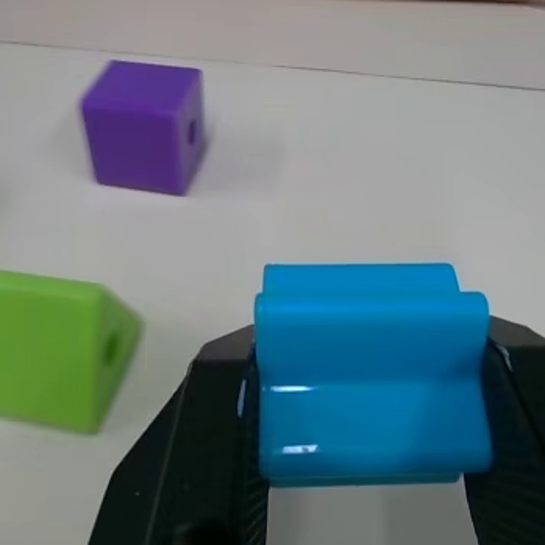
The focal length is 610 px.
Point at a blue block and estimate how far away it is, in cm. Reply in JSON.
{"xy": [374, 366], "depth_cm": 7.9}
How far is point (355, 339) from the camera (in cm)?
7.7
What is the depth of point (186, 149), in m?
0.194
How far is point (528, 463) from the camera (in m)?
0.066
